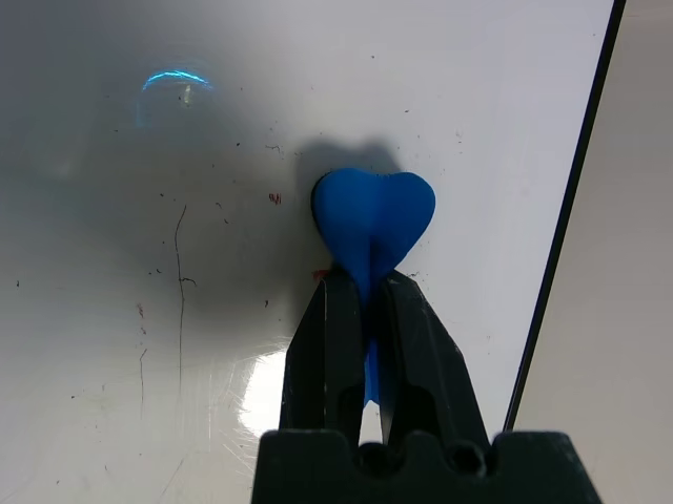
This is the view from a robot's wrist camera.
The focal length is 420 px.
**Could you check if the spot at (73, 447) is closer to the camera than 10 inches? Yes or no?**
yes

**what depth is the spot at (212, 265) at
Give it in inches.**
approximately 5.0 inches

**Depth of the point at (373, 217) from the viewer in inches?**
approximately 4.7 inches

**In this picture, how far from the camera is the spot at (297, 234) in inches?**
approximately 5.2 inches

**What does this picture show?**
A black gripper holds a soft blue object over a shiny white surface that has small dark and red marks on it.

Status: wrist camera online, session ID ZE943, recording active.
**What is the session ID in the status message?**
ZE943

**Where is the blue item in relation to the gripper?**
It is pinched between the gripper's two black fingers.

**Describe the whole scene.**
A black two-fingered gripper reaches in from the bottom of the view and grips a blue, cloth-like item against a glossy white surface. The surface has scattered dark specks, thin dark lines and a few red marks, along with bright reflections. A black edge runs down the right side, with a plain beige area beyond it.

